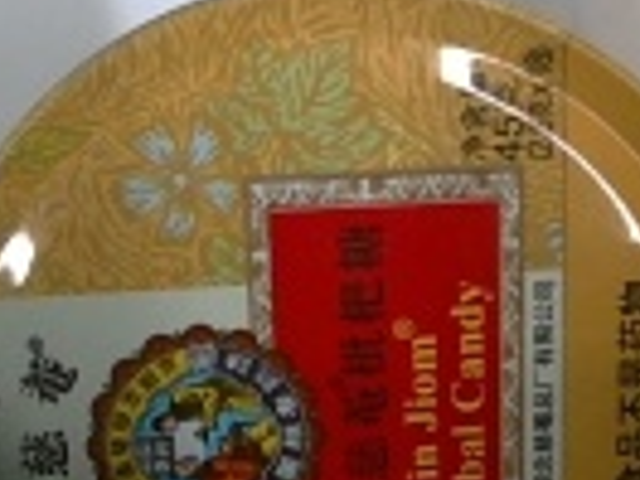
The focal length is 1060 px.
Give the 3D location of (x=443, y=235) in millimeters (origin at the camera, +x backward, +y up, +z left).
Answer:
(-71, 0, -8)

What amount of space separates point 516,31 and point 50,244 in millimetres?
33

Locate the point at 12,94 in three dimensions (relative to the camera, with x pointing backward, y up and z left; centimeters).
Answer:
(-18.0, 2.5, 5.3)

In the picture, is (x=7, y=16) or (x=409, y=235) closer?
(x=409, y=235)

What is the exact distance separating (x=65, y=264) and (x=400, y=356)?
2.3cm

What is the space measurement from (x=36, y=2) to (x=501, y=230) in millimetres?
130

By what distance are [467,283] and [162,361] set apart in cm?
2.1

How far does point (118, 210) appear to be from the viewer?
69 millimetres

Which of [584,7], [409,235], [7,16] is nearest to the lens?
[409,235]

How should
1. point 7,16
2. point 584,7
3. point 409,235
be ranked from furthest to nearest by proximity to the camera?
1. point 584,7
2. point 7,16
3. point 409,235

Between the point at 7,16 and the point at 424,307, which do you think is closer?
the point at 424,307

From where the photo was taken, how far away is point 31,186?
0.224 ft

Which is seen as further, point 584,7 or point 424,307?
point 584,7

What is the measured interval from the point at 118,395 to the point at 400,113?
0.027 meters

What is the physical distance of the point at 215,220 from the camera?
70 millimetres

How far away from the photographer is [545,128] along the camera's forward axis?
2.80 inches

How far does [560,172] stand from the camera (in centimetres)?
7.2

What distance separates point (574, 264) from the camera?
73mm

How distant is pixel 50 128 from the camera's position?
68mm

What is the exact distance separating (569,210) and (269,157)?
20mm

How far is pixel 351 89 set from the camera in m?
0.070

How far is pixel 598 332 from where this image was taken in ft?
0.241

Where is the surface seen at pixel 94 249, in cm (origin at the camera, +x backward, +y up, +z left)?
(-6.9, -0.1, 1.5)
